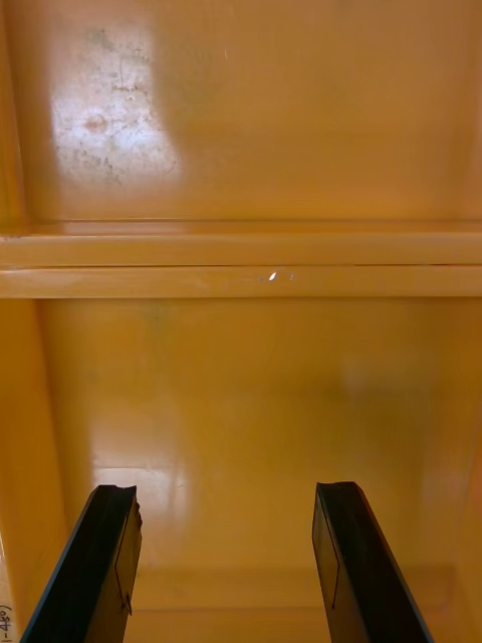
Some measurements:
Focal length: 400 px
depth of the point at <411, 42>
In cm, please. Its depth is about 22.0 cm.
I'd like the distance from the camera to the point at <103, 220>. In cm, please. About 24.3 cm.
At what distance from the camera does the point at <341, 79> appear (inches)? Approximately 8.8 in.
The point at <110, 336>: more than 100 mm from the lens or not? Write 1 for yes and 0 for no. 1
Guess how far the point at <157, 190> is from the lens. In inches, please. It's 9.4 in away.
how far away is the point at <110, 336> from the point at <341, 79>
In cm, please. roughly 21.0 cm
